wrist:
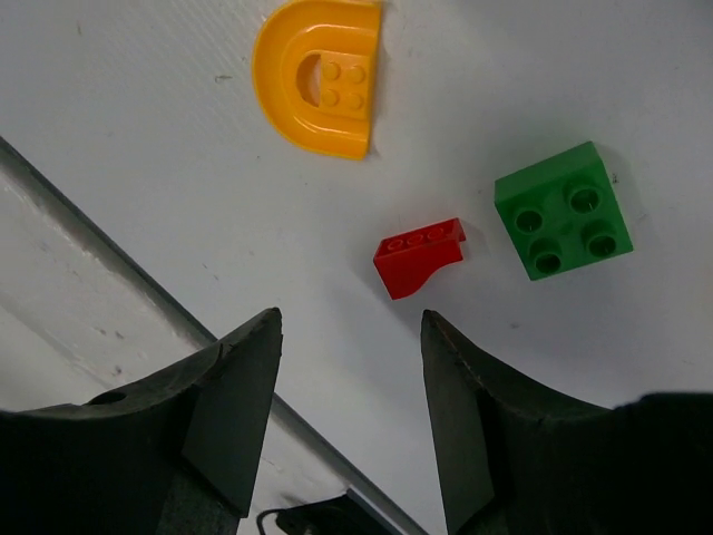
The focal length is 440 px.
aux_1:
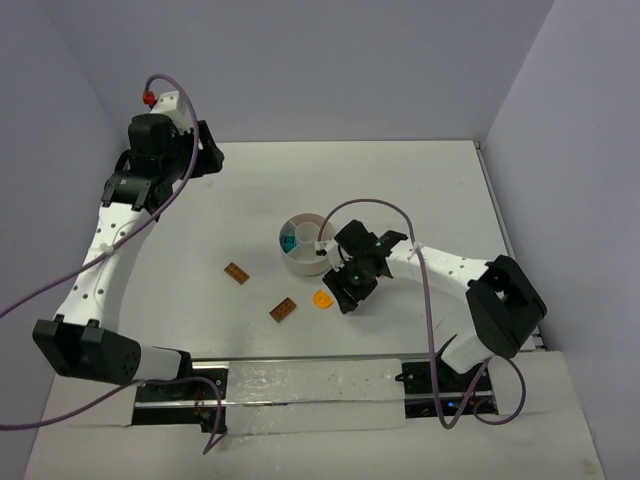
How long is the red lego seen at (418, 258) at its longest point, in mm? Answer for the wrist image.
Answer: Approx. 32 millimeters.
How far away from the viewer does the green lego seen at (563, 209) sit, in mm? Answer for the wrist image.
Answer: Approx. 130 millimeters.
